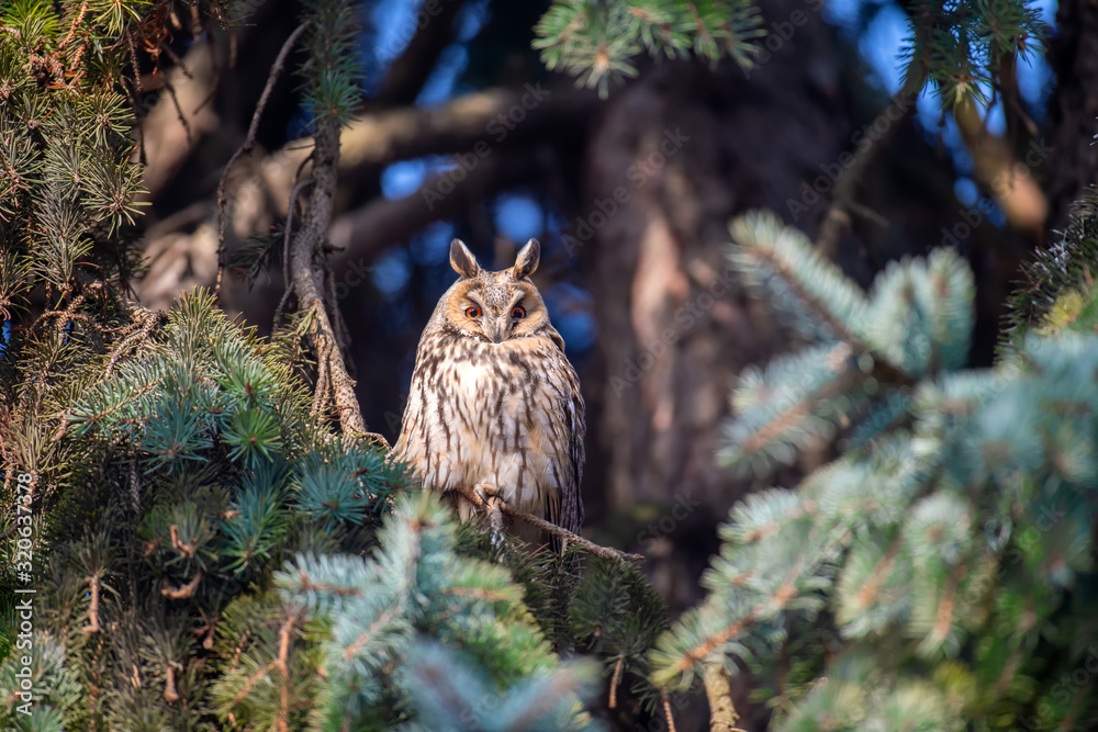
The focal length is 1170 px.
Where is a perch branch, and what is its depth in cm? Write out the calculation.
Location: (556, 529)
Endpoints: (457, 490), (643, 560)
Apparent span = sqrt((643 - 457)^2 + (560 - 490)^2) = 199 px
True span: about 19.5 cm
Distance = focal length * true span / apparent span = 1170 * 19.5 / 199 = 114.6 cm
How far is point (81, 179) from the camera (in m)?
1.13
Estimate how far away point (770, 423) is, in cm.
78.1
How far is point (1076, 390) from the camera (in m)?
0.74
